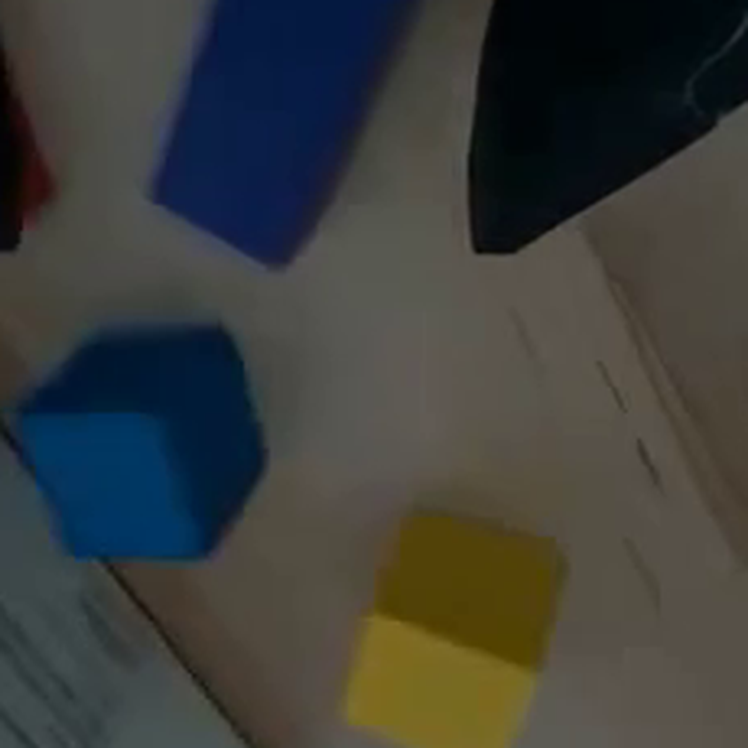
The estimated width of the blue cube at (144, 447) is 3.9 centimeters.
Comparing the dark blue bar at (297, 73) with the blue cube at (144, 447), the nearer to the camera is the dark blue bar.
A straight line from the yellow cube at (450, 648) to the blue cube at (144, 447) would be 5.9 centimeters long.
